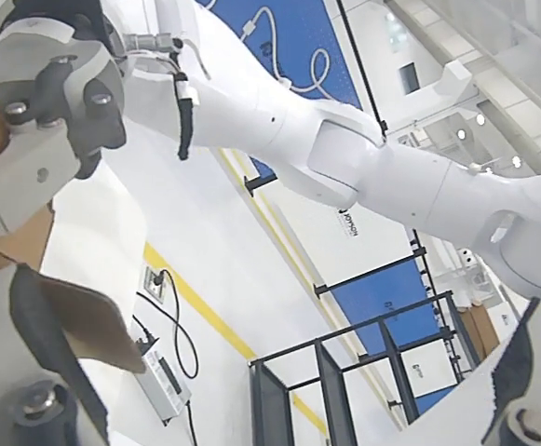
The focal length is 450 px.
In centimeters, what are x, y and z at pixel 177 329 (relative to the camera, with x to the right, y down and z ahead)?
(-38.1, 43.2, 180.4)

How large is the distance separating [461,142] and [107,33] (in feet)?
20.115

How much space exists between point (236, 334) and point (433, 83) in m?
4.931

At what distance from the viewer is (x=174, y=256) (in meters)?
2.100

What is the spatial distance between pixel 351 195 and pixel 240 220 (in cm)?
270.9

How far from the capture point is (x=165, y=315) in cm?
179.1

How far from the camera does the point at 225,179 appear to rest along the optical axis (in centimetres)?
325.2

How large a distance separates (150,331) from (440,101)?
17.662ft

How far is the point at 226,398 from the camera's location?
1937 millimetres

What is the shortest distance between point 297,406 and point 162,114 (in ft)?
8.618

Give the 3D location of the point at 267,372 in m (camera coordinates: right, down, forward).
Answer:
(-0.017, 0.806, 2.337)

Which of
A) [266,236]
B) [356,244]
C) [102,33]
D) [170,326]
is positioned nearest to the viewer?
[102,33]

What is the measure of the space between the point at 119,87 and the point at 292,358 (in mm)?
2752

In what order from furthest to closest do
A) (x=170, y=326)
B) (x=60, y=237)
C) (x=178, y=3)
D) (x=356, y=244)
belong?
(x=356, y=244)
(x=170, y=326)
(x=60, y=237)
(x=178, y=3)

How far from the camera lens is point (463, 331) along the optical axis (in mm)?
1835

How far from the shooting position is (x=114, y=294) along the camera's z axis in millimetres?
546

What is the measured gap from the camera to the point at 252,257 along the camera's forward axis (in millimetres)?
3051

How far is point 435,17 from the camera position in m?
6.107

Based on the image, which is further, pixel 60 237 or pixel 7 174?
pixel 60 237

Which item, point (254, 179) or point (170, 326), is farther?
point (254, 179)

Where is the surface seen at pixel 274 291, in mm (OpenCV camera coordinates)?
(26, 488, 3141)

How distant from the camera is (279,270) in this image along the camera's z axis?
3.487m
